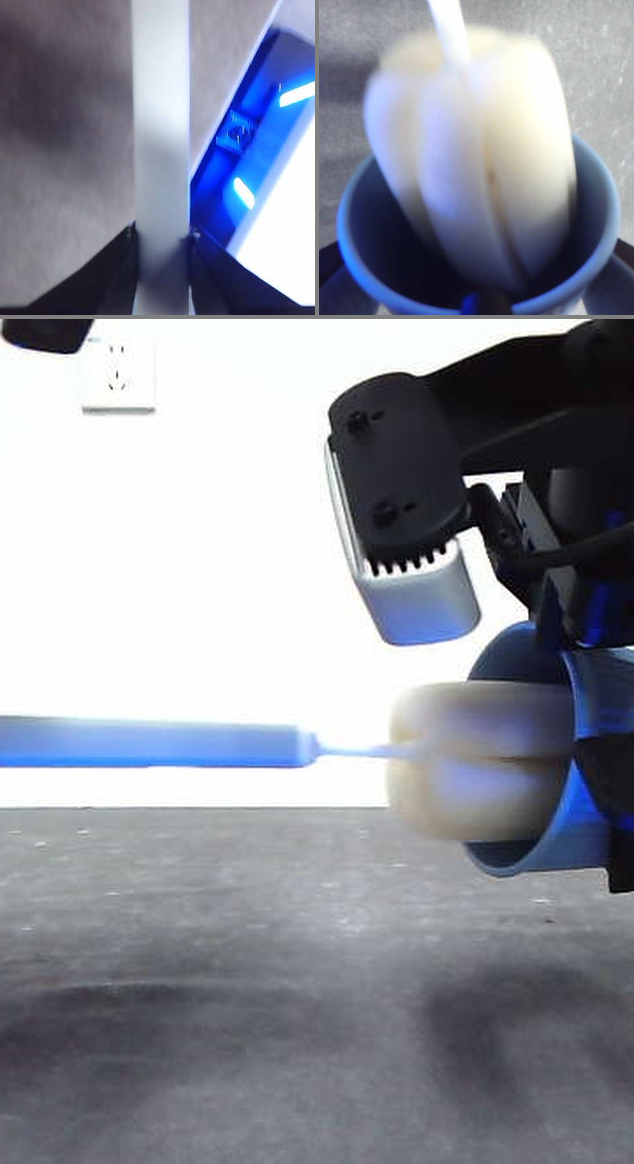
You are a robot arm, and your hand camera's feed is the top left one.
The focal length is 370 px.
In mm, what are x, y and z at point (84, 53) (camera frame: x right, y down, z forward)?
(-42, -61, 217)

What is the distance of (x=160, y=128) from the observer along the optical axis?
111mm

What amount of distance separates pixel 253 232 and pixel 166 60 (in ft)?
0.54

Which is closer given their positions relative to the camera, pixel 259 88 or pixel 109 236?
pixel 109 236

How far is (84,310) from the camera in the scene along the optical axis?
0.07 metres

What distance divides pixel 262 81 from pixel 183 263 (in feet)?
2.61

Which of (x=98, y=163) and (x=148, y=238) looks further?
(x=98, y=163)

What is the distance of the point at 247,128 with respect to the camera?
0.85 metres

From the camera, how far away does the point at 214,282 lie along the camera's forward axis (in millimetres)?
90

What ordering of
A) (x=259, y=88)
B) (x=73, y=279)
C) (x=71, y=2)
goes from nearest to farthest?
(x=73, y=279)
(x=71, y=2)
(x=259, y=88)

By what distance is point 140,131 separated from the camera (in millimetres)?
111

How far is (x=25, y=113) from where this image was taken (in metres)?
0.22

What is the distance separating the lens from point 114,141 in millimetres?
224

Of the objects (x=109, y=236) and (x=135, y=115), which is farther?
(x=109, y=236)

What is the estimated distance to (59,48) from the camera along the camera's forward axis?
0.22 meters

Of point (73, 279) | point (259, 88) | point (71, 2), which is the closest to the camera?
point (73, 279)

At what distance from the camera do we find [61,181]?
225 millimetres

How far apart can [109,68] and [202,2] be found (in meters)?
0.07

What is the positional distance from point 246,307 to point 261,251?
176 millimetres

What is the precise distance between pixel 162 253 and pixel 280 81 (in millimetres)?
812

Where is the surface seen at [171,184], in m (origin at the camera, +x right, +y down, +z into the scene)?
(0.004, 0.008, 0.112)

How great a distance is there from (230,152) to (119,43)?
2.204 feet

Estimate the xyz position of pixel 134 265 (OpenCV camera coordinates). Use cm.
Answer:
(-0.7, 3.4, 11.6)
